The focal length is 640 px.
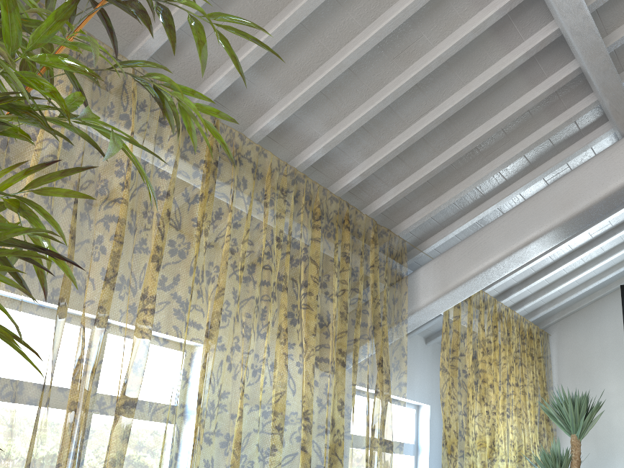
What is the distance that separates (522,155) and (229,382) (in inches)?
182

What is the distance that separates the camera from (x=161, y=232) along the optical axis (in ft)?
39.5

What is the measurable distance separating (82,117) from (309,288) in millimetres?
10919

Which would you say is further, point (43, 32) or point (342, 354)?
point (342, 354)

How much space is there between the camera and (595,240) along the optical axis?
6115 mm

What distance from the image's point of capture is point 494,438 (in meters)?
16.3

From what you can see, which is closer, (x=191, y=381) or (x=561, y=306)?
(x=561, y=306)

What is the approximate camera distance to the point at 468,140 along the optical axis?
168 inches

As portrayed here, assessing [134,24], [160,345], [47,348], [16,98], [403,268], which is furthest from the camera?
[403,268]

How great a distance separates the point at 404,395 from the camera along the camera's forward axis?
30.3 ft

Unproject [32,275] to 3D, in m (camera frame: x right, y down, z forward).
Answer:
(-3.34, 0.49, 7.59)

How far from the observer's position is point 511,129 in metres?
4.39

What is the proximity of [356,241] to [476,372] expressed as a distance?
436cm

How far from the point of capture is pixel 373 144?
4083 mm

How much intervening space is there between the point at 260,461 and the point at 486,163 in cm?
490

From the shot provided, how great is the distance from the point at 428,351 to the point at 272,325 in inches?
92.2

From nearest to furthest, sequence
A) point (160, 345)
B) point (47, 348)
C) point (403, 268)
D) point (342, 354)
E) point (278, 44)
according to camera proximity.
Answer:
1. point (278, 44)
2. point (47, 348)
3. point (160, 345)
4. point (403, 268)
5. point (342, 354)

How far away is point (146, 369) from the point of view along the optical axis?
7796 millimetres

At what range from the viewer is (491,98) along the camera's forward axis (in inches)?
160

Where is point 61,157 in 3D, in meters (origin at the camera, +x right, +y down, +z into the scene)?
(-3.18, -0.97, 8.10)

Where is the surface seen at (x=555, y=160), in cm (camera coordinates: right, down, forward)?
(182, -55, 478)

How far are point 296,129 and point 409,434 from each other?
4032mm

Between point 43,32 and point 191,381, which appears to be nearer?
point 43,32
